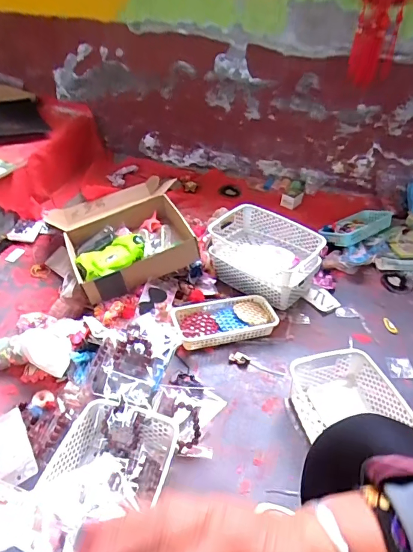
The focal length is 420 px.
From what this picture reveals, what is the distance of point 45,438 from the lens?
82.0cm

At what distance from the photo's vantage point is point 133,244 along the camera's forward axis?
3.927 ft

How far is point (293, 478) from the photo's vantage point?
2.644ft

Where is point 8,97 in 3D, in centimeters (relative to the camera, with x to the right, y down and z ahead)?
(-87.9, -79.0, 186.5)

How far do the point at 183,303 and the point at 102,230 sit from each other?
356 mm

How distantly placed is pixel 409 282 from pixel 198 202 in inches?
32.91

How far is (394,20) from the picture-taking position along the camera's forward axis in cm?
132.2

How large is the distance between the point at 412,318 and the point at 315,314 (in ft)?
0.892

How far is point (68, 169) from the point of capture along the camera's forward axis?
1.655 m

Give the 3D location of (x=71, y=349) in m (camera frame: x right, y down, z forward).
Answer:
(-0.313, 0.169, 0.958)

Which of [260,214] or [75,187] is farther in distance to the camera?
[75,187]

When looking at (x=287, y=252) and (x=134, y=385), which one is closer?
(x=134, y=385)

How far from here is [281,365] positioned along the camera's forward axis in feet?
3.388

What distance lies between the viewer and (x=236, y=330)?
1.068 m

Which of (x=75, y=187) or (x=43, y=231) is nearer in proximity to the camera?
(x=43, y=231)

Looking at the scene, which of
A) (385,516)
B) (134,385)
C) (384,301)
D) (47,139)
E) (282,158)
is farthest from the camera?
(282,158)

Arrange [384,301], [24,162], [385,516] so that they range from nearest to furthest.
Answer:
[385,516] → [384,301] → [24,162]

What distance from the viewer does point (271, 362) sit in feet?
3.419

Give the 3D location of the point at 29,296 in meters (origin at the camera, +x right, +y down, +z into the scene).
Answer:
(-0.511, 0.060, 1.200)

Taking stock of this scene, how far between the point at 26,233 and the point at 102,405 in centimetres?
84.1

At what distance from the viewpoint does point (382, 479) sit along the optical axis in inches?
11.53

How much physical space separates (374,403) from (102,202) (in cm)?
114.5

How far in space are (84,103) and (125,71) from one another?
0.760 feet
